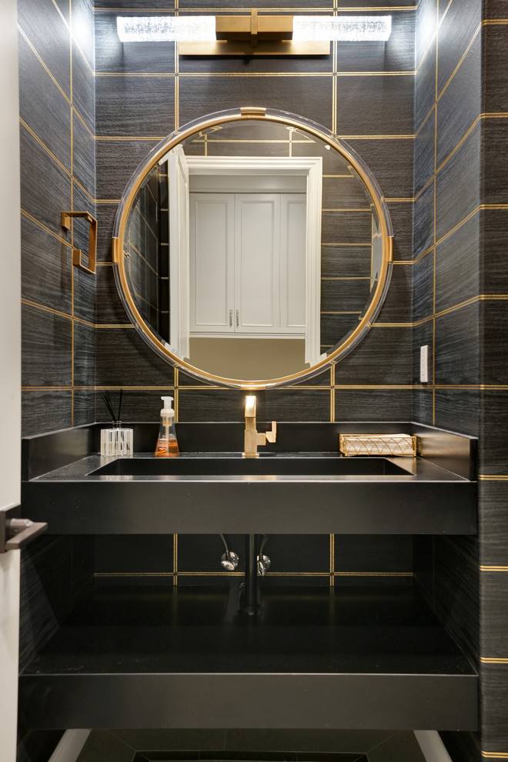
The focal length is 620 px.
In reality, the reed diffuser bottle at (116, 433) is 0.09 meters wide.
The estimated length of the dispenser pump at (167, 432) is 0.17 meters.
The longest side of the open shelf under counter at (250, 663) is approximately 1.01 meters.
Lengthwise, the gold wire tray at (378, 444) comes in at around 0.22 meters.
The actual distance between the dispenser pump at (167, 432) and the gold wire tray at (378, 444) is close to 0.59 meters.
